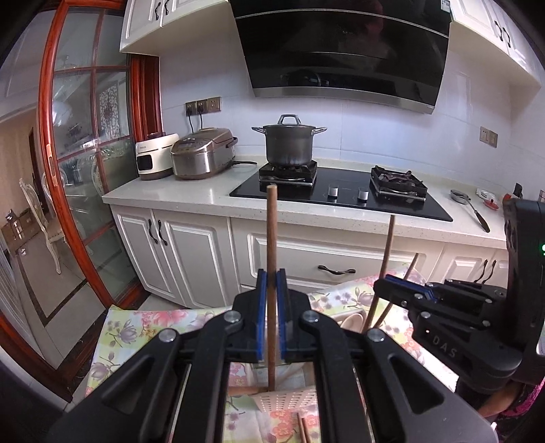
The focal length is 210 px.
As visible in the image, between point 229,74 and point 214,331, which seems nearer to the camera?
point 214,331

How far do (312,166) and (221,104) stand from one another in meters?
0.687

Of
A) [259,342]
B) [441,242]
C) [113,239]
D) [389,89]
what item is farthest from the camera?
[113,239]

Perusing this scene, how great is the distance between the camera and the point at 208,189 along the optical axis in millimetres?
787

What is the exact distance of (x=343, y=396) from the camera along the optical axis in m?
0.041

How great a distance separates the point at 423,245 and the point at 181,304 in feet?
4.099

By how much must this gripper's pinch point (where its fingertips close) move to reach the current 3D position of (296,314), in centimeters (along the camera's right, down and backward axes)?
(1.1, 0.3, 4.7)

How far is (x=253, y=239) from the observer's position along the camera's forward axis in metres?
0.718

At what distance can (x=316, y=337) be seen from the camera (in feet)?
0.230

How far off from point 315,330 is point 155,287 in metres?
1.344

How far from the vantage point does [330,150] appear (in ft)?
3.391

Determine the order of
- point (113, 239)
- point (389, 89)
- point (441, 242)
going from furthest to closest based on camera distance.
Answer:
point (113, 239) → point (389, 89) → point (441, 242)

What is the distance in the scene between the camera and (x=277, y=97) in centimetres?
96.6

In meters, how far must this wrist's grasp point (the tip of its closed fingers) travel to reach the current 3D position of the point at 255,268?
0.670

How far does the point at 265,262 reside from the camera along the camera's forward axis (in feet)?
2.471

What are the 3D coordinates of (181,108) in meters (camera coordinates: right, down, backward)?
(-0.583, -0.752, -1.120)

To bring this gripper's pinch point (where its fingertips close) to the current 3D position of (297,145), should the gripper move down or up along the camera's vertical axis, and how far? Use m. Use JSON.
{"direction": "up", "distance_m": 0.326}

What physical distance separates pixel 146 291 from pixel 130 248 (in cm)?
47.2

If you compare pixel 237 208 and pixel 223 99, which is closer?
pixel 237 208

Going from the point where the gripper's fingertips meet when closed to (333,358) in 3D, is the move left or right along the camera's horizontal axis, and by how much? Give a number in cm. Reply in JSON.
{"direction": "right", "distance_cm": 2.1}

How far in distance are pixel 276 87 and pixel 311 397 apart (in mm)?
1081

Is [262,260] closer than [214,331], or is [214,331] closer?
[214,331]

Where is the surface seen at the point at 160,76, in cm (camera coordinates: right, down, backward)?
(-76.5, -102.0, -102.9)

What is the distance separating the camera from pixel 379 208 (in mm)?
599

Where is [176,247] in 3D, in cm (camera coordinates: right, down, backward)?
(-42.3, 10.1, -86.5)

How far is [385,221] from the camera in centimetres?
53.8

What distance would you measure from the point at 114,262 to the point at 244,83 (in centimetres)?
139.6
